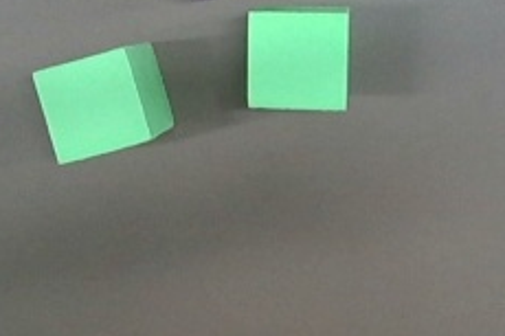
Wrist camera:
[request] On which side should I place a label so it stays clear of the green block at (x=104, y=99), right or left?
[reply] right
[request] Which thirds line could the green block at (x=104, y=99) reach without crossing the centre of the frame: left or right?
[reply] left
